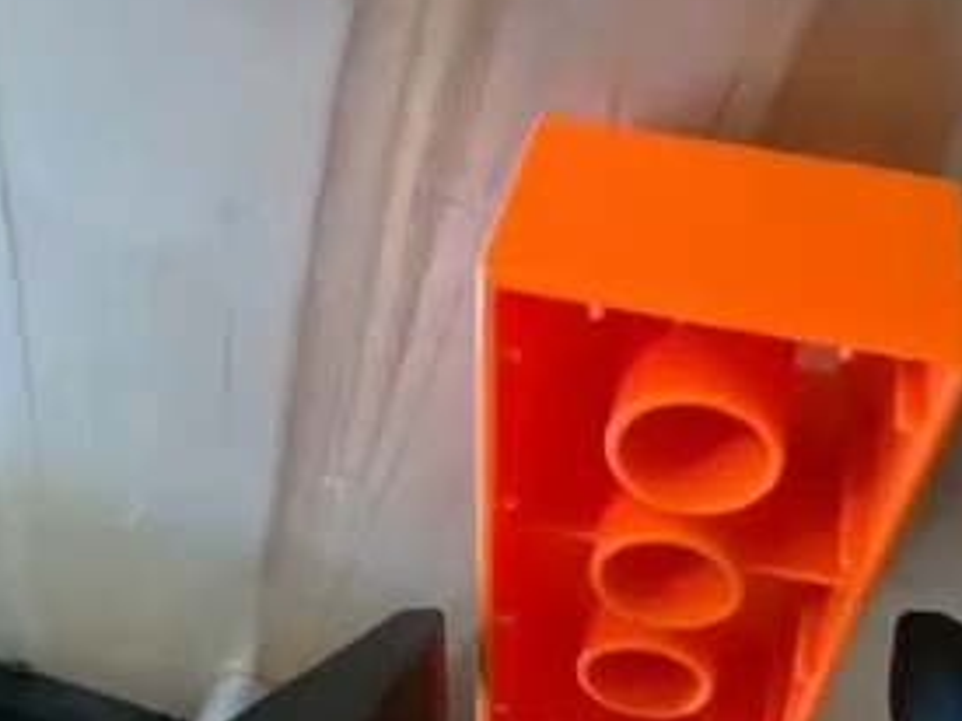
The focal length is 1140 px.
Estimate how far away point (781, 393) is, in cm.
8.2
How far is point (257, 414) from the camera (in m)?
0.124
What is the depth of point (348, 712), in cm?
8.1
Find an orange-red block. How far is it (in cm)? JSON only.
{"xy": [722, 358], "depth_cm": 8.0}
